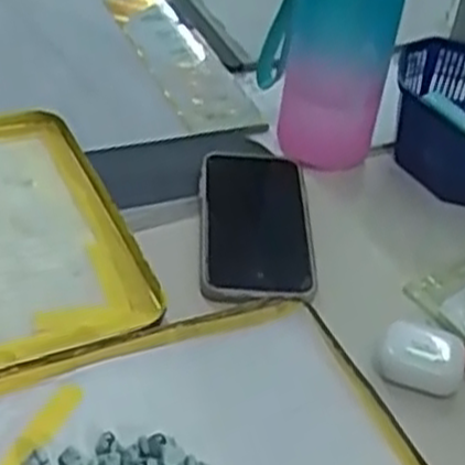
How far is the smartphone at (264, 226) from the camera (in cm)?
62.5
